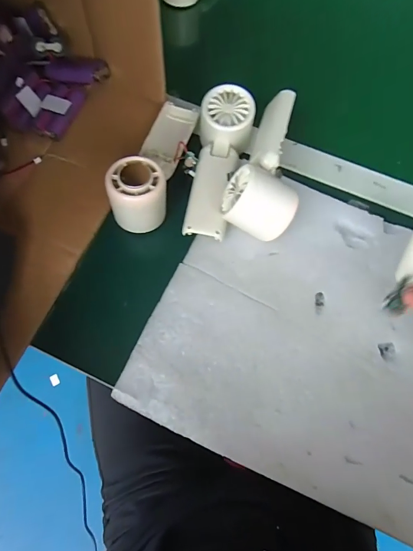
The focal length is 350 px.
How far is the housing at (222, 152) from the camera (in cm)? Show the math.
Edges: (232, 83), (208, 235)
True span ≈ 15.9 cm
Span in pixels = √((232 − 208)² + (235 − 83)²) = 154 px
Depth = focal length × true span / span in pixels = 350 × 15.9 / 154 = 36.1 cm
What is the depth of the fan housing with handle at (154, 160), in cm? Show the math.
Edges: (167, 101), (124, 230)
True span ≈ 14.4 cm
Span in pixels = √((167 − 124)² + (230 − 101)²) = 136 px
Depth = focal length × true span / span in pixels = 350 × 14.4 / 136 = 37.1 cm
